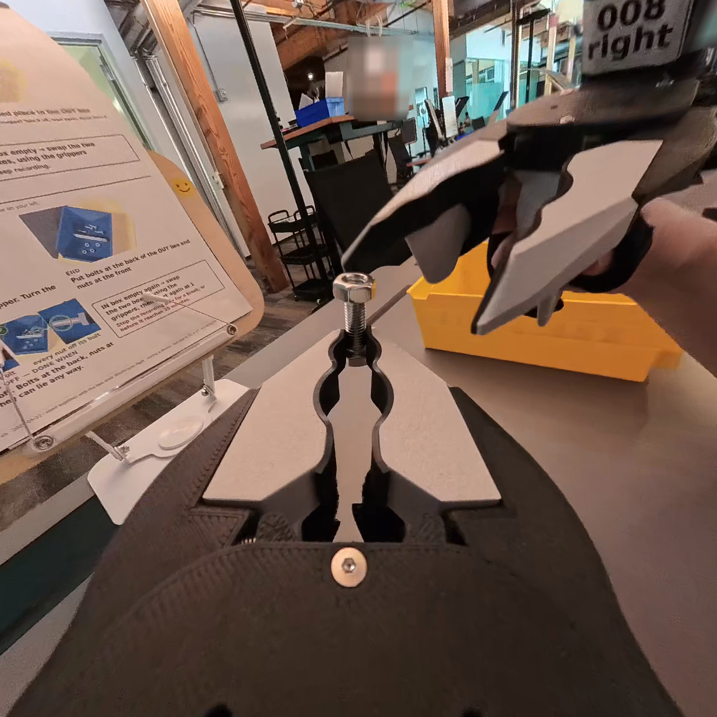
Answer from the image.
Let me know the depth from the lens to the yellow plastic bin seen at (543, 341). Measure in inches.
About 14.4 in.
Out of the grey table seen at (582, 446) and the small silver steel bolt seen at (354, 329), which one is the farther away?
The grey table.
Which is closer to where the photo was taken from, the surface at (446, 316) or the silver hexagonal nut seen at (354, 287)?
The silver hexagonal nut seen at (354, 287).
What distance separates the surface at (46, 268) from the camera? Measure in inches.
About 10.9 in.
